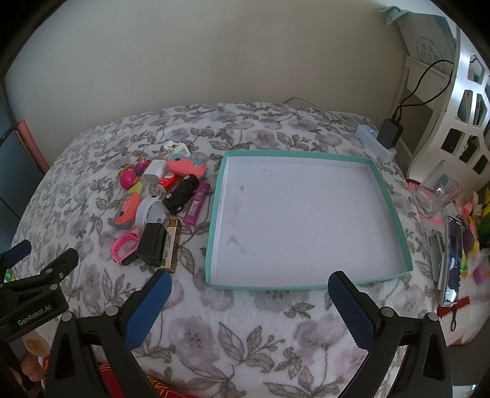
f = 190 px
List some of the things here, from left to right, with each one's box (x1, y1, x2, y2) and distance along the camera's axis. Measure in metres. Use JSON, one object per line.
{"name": "pink wristband", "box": [111, 232, 140, 265], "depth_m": 0.237}
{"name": "black box", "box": [136, 223, 167, 267], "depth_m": 0.219}
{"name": "purple packet", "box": [183, 182, 210, 226], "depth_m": 0.281}
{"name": "white shallow box", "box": [205, 150, 413, 290], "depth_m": 0.277}
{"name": "white power strip", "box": [355, 125, 396, 163], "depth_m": 0.365}
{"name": "black power adapter", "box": [377, 119, 403, 149], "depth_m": 0.301}

